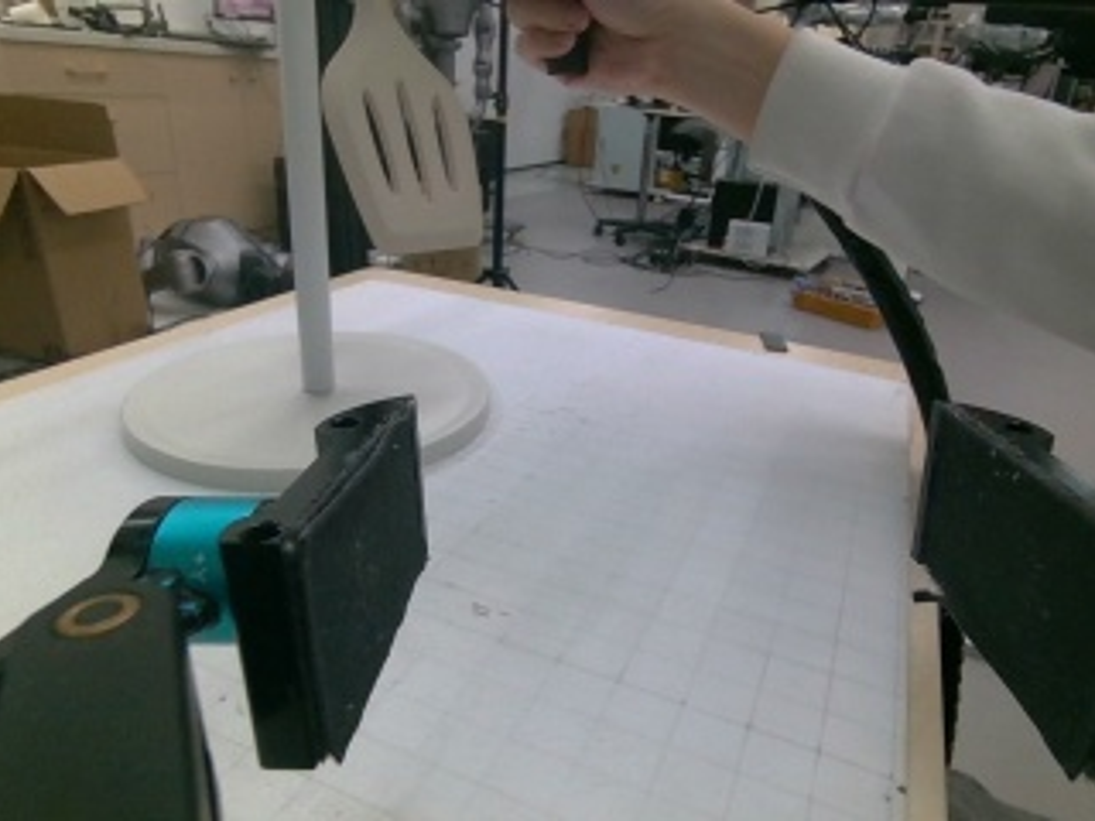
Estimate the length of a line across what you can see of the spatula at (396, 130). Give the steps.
Actual size ≈ 6.0 cm
Opposite edges: (338, 152), (460, 107)
Size in the image = √((460 − 338)² + (152 − 107)²) = 130 px
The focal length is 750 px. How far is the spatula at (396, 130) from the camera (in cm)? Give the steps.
Depth = focal length × actual size ÷ size in the image = 750 × 6.0 ÷ 130 = 34.6 cm
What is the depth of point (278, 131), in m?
3.191
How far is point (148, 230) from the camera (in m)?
2.730
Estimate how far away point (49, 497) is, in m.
0.348
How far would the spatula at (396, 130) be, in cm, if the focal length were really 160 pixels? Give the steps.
Depth = focal length × actual size ÷ size in the image = 160 × 6.0 ÷ 130 = 7.4 cm
